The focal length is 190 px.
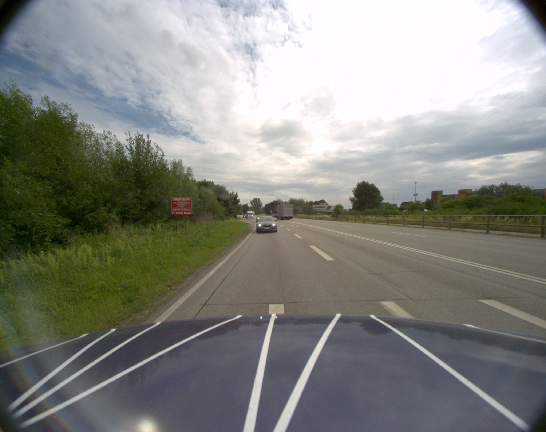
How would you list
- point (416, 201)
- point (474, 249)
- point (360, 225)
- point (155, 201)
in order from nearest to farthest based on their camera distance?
1. point (474, 249)
2. point (155, 201)
3. point (360, 225)
4. point (416, 201)

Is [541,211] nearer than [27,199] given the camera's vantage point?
No

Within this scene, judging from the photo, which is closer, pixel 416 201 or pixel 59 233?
pixel 59 233

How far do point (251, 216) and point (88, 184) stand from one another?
55.6 meters

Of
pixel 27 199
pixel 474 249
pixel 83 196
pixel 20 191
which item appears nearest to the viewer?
pixel 27 199

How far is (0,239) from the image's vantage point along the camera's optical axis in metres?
5.45

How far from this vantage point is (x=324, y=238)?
40.4ft

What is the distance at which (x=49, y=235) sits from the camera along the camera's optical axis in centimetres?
812

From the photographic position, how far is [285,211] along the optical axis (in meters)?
46.1

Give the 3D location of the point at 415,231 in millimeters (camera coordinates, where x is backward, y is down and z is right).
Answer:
(-14778, 1049, 10933)

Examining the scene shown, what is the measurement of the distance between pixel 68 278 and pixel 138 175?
11.8 meters

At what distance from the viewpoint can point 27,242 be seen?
314 inches

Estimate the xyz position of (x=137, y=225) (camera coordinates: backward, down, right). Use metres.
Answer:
(-13.11, 0.50, -9.36)

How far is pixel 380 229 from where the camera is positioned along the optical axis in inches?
677

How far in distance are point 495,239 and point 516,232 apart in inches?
272

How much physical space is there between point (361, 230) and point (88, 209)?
19.5 m

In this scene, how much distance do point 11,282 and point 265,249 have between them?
24.3ft

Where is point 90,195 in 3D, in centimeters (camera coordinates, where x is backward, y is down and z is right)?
(-1091, -126, -1046)

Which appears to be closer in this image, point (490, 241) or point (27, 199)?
point (27, 199)

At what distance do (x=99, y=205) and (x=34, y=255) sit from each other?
4.41 m

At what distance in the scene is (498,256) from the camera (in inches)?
259

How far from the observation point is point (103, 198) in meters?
12.7

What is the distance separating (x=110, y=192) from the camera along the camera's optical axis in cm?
1395
